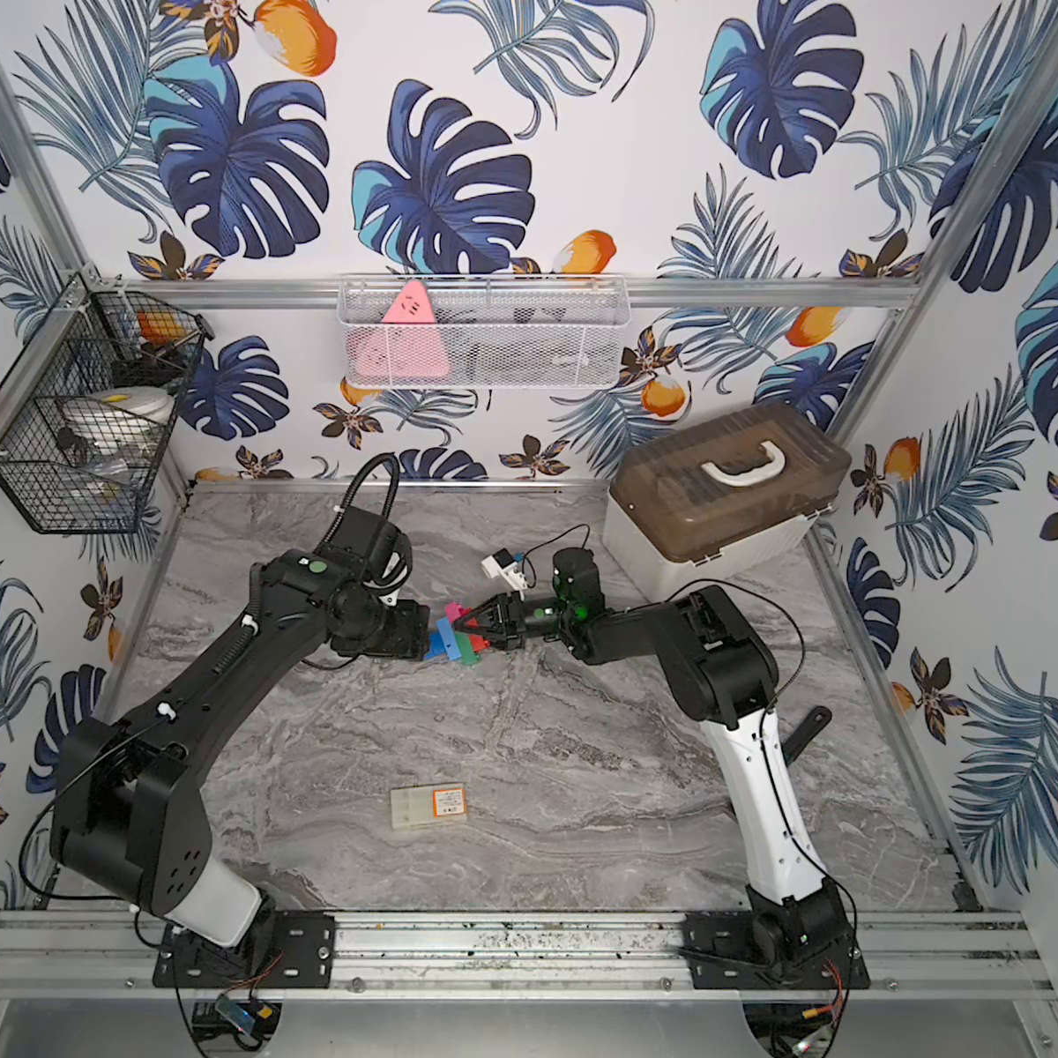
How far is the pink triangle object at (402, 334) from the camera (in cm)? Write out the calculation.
Physical size ≈ 11.5 cm
Edge pixels: (402, 291), (402, 377)
Size in pixels = 377 − 291 = 86 px
Focal length ≈ 660 px
Depth = focal length × physical size ÷ size in pixels = 660 × 11.5 ÷ 86 = 88.3 cm
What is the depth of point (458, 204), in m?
0.862
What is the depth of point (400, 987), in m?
0.750
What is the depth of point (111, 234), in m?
0.896
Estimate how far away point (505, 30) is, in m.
0.725
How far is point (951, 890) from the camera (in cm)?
82.1
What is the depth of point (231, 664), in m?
0.507
